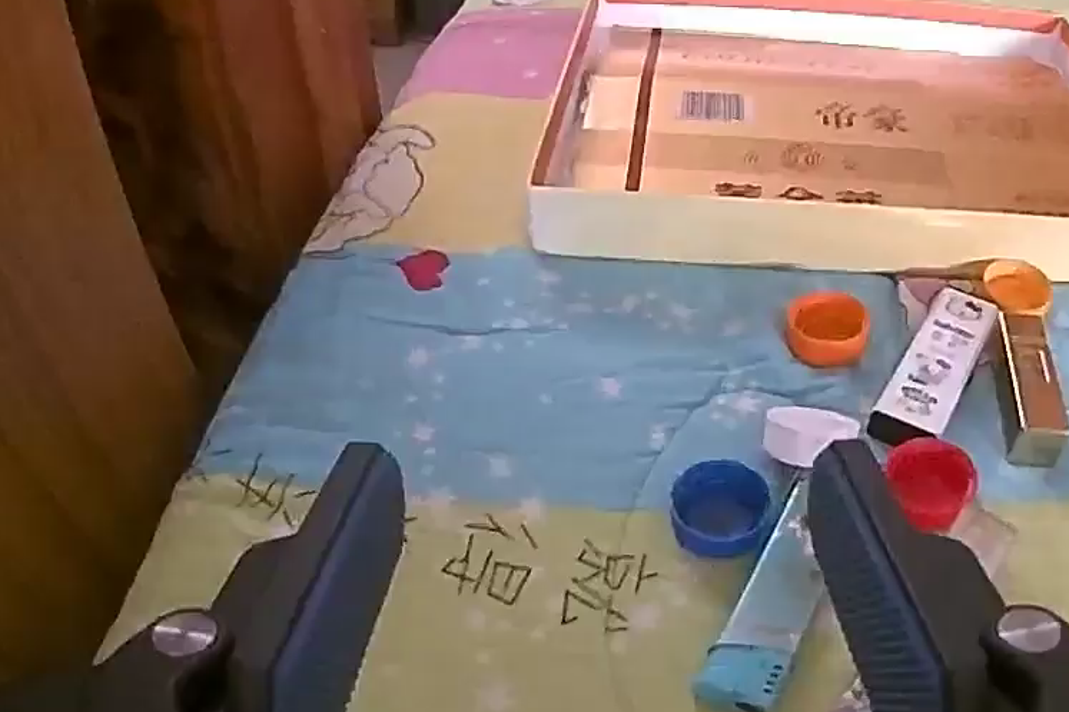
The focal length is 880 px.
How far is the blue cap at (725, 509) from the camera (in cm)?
26.7
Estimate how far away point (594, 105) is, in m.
0.449
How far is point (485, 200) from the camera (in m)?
0.392
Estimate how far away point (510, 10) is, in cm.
57.2
